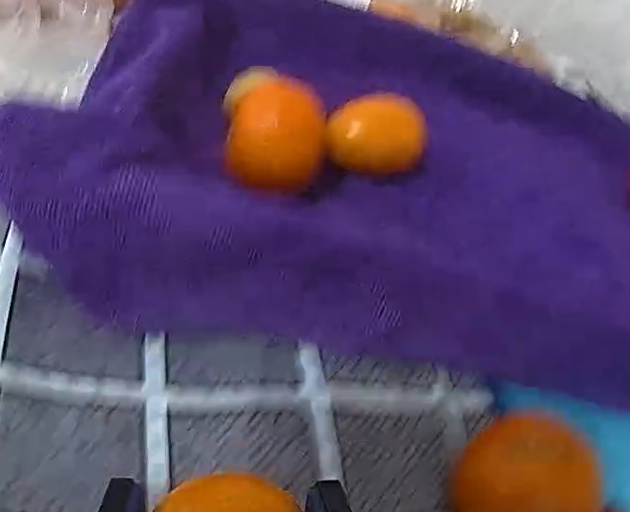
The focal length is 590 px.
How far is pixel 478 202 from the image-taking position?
0.25 metres

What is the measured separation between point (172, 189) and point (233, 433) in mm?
62

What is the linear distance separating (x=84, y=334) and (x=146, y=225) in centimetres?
3.6

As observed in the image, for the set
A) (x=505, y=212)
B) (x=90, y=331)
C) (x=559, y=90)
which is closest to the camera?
(x=90, y=331)

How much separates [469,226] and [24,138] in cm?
16.6

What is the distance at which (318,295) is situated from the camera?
15.3 centimetres

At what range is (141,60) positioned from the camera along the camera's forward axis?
0.19 metres

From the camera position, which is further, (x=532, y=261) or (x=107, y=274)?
(x=532, y=261)

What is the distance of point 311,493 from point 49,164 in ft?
0.31

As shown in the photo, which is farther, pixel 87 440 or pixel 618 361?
pixel 618 361

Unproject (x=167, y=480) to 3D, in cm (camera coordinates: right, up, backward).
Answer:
(-3.3, -5.2, -12.5)

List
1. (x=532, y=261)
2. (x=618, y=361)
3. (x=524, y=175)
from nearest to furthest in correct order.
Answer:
(x=618, y=361) → (x=532, y=261) → (x=524, y=175)

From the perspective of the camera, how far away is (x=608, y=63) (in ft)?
1.28

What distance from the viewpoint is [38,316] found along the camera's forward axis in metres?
0.14

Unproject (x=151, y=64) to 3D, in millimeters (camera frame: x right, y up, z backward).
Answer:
(-54, 67, -190)

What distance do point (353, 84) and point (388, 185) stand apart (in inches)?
3.37

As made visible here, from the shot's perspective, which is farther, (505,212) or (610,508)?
(505,212)

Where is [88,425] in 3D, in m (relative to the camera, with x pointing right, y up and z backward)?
(-0.053, -0.040, -0.127)

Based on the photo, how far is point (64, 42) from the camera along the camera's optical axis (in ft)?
0.75

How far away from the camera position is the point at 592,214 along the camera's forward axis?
0.921 ft

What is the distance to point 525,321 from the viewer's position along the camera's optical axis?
0.16 metres

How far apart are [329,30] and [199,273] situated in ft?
0.67

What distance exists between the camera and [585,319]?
0.16 m
